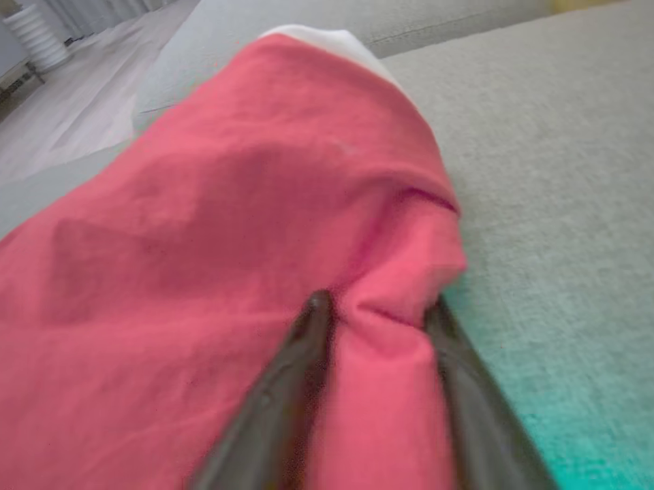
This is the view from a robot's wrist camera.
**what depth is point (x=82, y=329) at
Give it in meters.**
Point (x=82, y=329) sits about 0.09 m away.

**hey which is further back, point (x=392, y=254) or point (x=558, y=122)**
Point (x=558, y=122) is the farther one.

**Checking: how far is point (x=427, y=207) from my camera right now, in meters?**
Its depth is about 0.10 m.

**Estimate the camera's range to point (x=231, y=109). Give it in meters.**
0.10 m, roughly.

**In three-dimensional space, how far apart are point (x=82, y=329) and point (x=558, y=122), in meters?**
0.18 m or so.

